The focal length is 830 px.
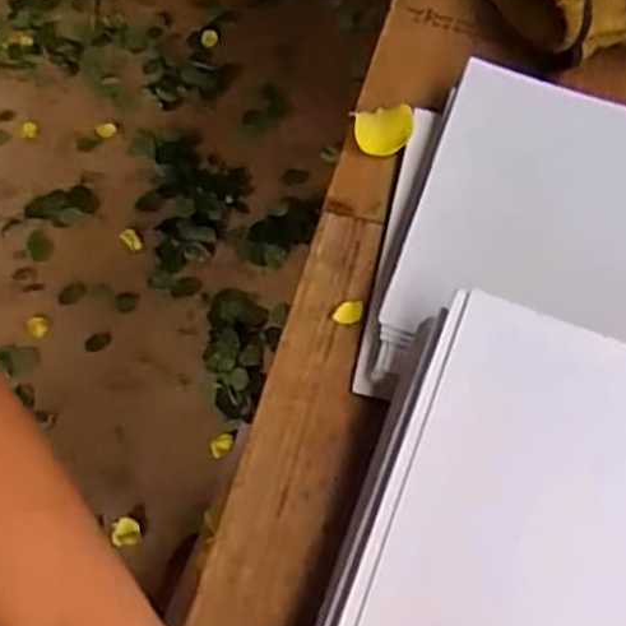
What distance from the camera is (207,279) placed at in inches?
58.73

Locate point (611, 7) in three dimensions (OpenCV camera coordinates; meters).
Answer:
(0.190, -0.195, 0.520)

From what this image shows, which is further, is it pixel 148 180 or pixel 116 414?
pixel 148 180

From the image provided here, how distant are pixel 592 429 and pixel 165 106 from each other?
1.487 meters

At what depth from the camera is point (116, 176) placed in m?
1.600

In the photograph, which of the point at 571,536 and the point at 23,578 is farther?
the point at 571,536

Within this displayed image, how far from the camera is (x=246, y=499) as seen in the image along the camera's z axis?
1.407ft

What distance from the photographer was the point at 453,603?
0.451 m

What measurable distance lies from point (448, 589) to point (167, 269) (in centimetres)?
114.1

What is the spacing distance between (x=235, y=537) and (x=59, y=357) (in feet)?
3.585

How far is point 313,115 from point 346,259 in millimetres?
1265

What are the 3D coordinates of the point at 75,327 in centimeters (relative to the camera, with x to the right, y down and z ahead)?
(-41.7, 2.4, 146.0)

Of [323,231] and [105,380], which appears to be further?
[105,380]

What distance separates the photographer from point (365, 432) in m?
0.443

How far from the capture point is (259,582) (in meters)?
0.407

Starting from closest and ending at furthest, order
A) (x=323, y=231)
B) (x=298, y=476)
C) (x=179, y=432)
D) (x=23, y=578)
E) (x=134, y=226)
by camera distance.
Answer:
(x=23, y=578)
(x=298, y=476)
(x=323, y=231)
(x=179, y=432)
(x=134, y=226)

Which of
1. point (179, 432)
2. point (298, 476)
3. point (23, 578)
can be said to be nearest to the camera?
point (23, 578)

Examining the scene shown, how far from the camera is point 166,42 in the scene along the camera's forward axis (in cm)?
177.2

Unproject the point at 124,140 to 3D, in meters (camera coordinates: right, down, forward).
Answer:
(-0.374, -0.342, 1.636)

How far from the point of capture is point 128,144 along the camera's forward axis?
1632mm

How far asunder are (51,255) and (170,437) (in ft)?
1.469

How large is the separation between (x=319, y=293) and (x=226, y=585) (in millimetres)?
170

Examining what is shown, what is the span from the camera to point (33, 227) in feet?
5.252
